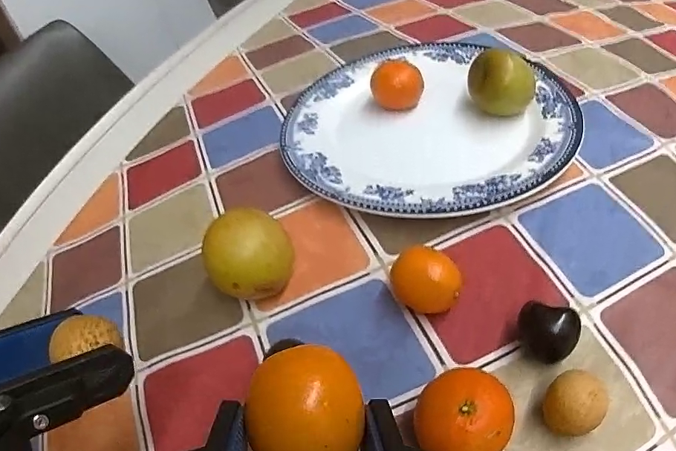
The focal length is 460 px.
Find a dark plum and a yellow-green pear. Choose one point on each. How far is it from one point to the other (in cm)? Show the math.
Dark plum: pixel (550, 331), depth: about 17.2 cm
Yellow-green pear: pixel (249, 252), depth: about 22.4 cm
Offset across the image: about 13.5 cm
Depth offset = 22.4 - 17.2 = 5.2 cm
Distance = sqrt(offset across the image^2 + depth offset^2) = sqrt(13.5^2 + 5.2^2) = 14.5 cm
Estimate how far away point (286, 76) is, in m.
0.409
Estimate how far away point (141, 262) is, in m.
0.304
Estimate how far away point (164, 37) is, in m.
1.063
